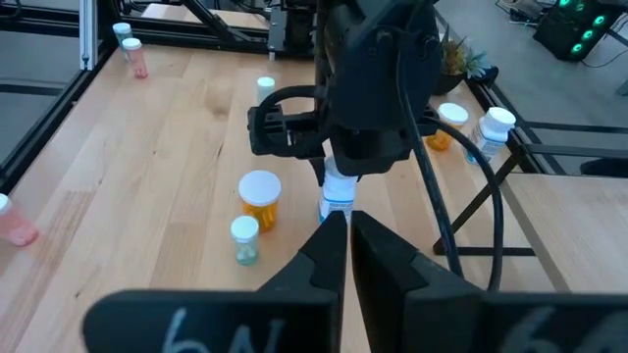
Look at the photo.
If horizontal pixel positions are counted from the image's left edge, is the white cap seen at [260, 184]'s value smaller or larger than the gripper's?
smaller

In the camera's view, would moving the gripper a little to the right bring it sideways nearer to the white cap seen at [260, 184]?
no

